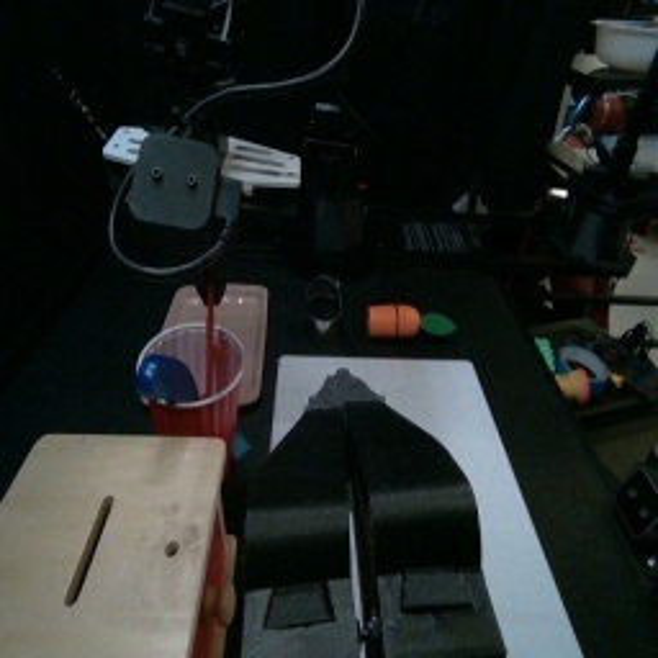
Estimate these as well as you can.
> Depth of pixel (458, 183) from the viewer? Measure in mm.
806 mm
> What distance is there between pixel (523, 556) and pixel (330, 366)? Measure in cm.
26.0 cm
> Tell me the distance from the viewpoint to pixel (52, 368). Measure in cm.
48.3 cm
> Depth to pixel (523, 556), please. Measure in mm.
340 mm
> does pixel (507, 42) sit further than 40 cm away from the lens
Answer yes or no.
yes
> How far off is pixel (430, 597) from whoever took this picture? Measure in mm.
68 mm
